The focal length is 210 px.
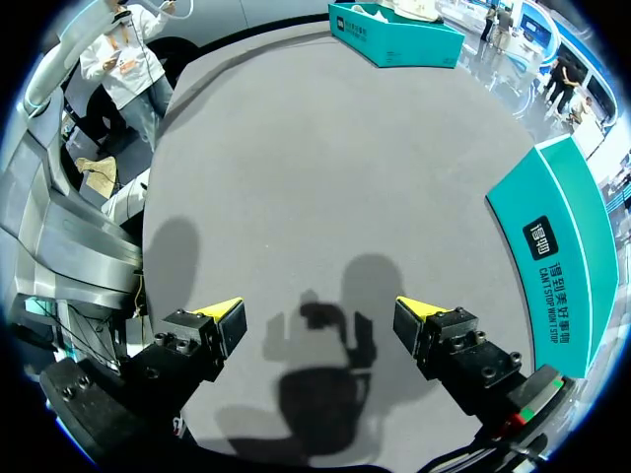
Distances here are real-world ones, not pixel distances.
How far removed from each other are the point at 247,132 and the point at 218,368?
15.18 inches

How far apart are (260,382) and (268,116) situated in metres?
0.451

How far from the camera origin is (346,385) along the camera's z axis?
20.2 centimetres

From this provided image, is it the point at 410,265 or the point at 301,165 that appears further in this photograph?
the point at 301,165

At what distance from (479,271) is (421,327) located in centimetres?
24.1

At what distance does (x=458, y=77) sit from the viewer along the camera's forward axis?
39.9 cm

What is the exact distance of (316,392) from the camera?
0.660 ft

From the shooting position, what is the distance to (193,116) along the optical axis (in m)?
0.406

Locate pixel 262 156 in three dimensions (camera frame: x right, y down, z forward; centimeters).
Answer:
(-9.7, -12.0, 32.9)

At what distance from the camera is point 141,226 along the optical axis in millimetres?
595

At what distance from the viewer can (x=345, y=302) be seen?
0.241 metres

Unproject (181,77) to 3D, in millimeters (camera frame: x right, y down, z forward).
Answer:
(-569, -617, 548)

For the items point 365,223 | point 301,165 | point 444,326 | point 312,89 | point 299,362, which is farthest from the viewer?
point 312,89

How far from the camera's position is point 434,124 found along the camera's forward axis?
329 mm

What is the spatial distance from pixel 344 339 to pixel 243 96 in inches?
20.98

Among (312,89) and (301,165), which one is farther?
(312,89)

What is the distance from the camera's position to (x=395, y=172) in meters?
0.297

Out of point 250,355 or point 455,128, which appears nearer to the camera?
point 250,355

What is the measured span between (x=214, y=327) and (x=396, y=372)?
235mm

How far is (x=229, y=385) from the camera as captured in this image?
0.680 feet

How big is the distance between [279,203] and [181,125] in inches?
15.15

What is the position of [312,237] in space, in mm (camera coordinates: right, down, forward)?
(-11, 14, 273)

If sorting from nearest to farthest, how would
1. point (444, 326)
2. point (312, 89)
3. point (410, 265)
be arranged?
point (444, 326) < point (410, 265) < point (312, 89)
